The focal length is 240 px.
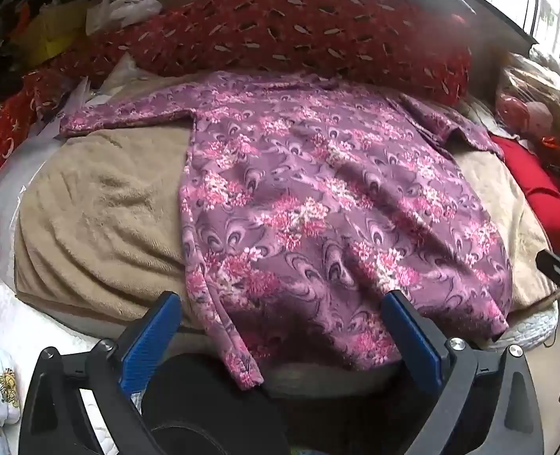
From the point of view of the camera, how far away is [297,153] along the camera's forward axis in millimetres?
305

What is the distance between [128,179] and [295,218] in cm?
22.1

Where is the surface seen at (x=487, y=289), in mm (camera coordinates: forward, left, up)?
(174, -208, -64)

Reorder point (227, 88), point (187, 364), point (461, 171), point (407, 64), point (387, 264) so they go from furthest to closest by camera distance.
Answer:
point (407, 64)
point (227, 88)
point (461, 171)
point (387, 264)
point (187, 364)

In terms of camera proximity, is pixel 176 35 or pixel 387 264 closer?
pixel 387 264

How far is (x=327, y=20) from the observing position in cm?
44.3

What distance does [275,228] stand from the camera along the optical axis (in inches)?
8.86

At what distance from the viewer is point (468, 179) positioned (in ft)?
1.058

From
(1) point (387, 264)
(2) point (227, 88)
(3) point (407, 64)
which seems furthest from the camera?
(3) point (407, 64)

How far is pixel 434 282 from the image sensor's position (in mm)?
200

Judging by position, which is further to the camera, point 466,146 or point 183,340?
point 466,146

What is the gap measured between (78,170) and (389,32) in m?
0.758

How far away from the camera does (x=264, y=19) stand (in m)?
0.452

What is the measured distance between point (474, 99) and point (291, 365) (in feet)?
3.720

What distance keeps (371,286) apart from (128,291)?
232 mm

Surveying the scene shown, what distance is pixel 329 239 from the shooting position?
0.714ft

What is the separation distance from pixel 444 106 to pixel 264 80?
518 mm

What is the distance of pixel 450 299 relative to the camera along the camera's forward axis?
18.0cm

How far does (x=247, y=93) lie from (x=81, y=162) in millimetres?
328

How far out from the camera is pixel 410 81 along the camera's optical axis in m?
0.543

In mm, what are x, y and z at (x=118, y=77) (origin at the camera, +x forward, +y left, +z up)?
(509, 488, 447)

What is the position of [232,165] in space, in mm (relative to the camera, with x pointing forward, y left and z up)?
(279, 56, 73)

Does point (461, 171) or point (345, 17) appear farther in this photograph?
point (345, 17)
